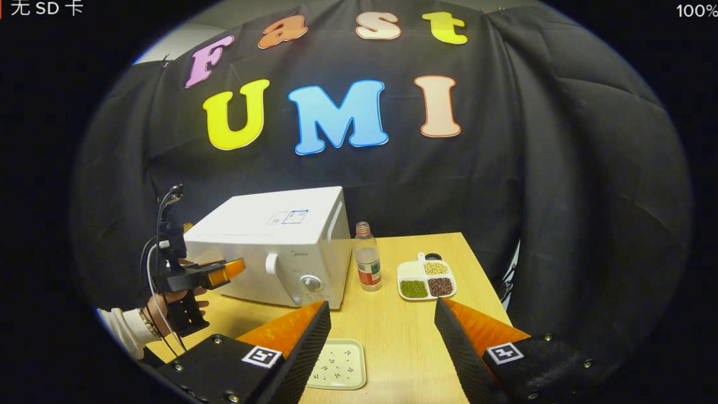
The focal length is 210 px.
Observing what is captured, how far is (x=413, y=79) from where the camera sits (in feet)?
2.121

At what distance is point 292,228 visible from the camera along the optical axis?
1.321ft

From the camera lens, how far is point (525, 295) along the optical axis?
586 mm

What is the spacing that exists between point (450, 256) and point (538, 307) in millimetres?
524

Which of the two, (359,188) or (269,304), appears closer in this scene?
(269,304)

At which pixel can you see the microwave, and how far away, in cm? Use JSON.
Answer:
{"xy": [274, 239], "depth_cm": 36.6}

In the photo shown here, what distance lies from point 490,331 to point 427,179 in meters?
0.736

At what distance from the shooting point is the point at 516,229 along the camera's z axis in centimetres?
76.7

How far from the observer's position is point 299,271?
0.387 meters

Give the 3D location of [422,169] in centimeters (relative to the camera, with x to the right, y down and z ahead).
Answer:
(23.5, -14.2, 75.3)

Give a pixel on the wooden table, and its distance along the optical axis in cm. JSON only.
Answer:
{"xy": [411, 350], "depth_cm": 31.7}

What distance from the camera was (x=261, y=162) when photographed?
76.6 centimetres

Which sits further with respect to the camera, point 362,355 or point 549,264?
point 549,264

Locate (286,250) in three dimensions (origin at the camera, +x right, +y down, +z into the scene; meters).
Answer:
(-0.136, 0.098, 0.362)

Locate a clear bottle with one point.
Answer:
(368, 258)

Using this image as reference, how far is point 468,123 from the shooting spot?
68.2cm

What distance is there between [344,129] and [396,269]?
56.8 centimetres

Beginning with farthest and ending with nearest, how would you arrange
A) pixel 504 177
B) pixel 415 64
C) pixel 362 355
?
pixel 504 177 > pixel 415 64 > pixel 362 355

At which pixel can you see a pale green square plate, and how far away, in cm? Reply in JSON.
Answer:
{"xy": [338, 364], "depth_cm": 30.0}

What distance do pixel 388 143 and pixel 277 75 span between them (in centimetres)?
56.7

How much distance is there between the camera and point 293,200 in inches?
21.70
